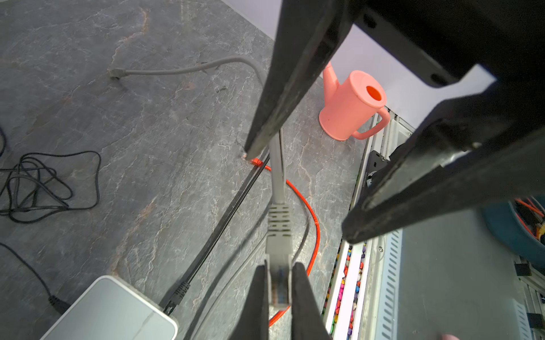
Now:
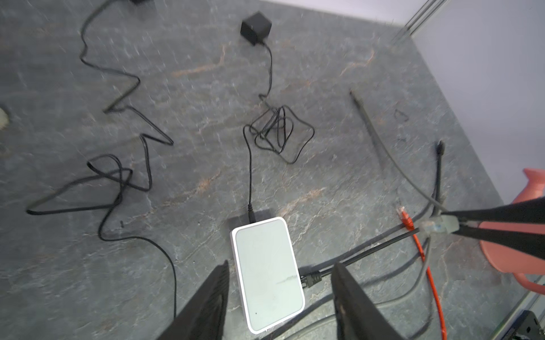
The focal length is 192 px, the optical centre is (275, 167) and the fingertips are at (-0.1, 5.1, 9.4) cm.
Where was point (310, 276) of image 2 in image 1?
[175, 294]
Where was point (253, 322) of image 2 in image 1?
out of view
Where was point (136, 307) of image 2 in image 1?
out of view
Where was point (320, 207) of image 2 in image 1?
[161, 219]
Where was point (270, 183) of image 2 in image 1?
[77, 247]
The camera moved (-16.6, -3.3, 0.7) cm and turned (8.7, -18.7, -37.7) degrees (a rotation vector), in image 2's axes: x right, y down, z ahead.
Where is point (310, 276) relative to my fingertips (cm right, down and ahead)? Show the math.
In image 1: (175, 294)
Lens distortion: small
Corrected for the turn = (175, 294) rotated by (-8.7, 18.7, 37.7) degrees = (179, 248)
Parallax in x = 179 − 310 = -131 px
Pixels from centre = 179 − 275 = -96 px
Depth = (focal length × move right − pixels from centre × move ahead) ÷ parallax = (192 × (-16.6) − (-96) × 0.7) ÷ (-131) = (-3187.2 − (-67.2)) ÷ (-131) = -3120 ÷ (-131) = 23.8 cm
Right of the camera ≈ 4.3 cm
Down from the camera ≈ 12.6 cm
From the fingertips = (right, down, depth) − fingertips = (4.3, 12.6, 23.8) − (-0.1, 5.1, 9.4) = (4.4, 7.5, 14.4) cm
Between the fingers? no
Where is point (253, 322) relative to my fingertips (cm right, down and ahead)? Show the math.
In image 1: out of view, so can't triangulate
Depth ≈ 20.3 cm
Right of the camera ≈ -2.4 cm
Down from the camera ≈ 15.4 cm
From the fingertips = (right, down, depth) − fingertips = (-2.4, 15.4, 20.3) − (-0.1, 5.1, 9.4) = (-2.3, 10.3, 10.9) cm
Between the fingers? no
